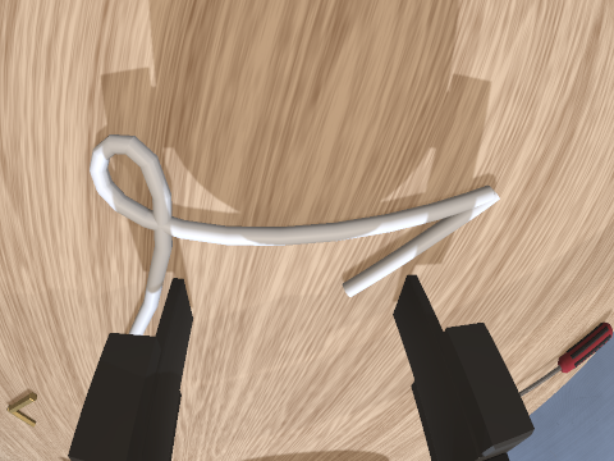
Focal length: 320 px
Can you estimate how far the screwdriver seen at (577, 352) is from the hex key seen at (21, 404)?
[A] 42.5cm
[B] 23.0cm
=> A
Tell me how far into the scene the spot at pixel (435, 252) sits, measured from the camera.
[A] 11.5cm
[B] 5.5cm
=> A
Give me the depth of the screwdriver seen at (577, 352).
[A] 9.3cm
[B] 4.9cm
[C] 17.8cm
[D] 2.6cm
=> C
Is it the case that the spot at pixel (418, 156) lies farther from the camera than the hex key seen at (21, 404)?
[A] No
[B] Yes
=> A
